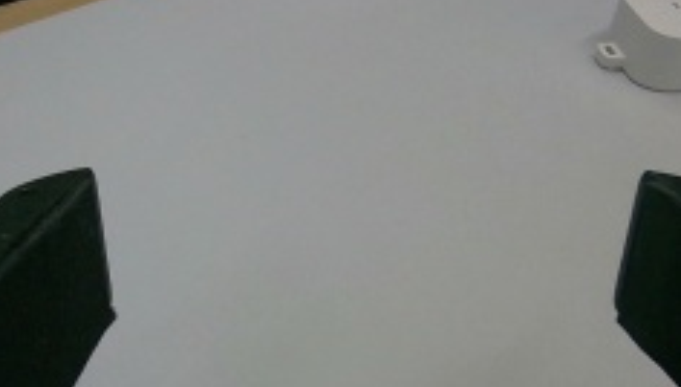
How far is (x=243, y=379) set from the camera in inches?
8.19

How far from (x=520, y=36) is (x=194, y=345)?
29.8 centimetres

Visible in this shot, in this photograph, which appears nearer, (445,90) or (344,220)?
(344,220)

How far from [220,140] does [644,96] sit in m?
0.229

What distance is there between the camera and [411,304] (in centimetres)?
23.3

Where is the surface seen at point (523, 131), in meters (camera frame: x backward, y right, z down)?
(-0.324, 0.093, -0.031)

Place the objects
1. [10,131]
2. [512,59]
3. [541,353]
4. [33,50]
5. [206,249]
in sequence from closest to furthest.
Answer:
[541,353]
[206,249]
[10,131]
[512,59]
[33,50]

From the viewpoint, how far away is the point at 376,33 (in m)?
0.422

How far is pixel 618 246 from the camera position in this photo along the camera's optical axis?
257 mm

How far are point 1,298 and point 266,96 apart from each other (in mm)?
299

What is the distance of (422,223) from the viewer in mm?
270

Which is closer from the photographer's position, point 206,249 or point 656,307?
point 656,307

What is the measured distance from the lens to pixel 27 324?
73 mm

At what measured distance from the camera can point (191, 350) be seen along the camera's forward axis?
0.218 m

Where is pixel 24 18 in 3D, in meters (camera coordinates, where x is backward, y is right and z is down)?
(-0.463, -0.235, -0.129)

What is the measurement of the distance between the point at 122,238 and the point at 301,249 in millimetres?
78

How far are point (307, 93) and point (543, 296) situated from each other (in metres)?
0.183

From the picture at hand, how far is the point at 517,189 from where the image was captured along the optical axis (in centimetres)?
28.7

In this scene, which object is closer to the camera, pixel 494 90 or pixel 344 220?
pixel 344 220

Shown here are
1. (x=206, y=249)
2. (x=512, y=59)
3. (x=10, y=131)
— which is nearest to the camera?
(x=206, y=249)

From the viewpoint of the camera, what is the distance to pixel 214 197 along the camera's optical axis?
0.942ft

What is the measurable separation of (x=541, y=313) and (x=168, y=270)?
0.475ft

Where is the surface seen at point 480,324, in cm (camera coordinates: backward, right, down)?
(-22.5, 5.0, 4.7)
